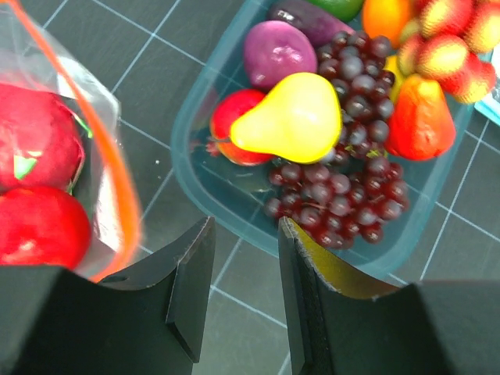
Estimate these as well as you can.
Tell me the x, y, z offset in cm from the gripper's fingertips to the yellow pear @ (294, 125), along camera axes x right, y down, z forward. (3.5, -6.4, 7.9)
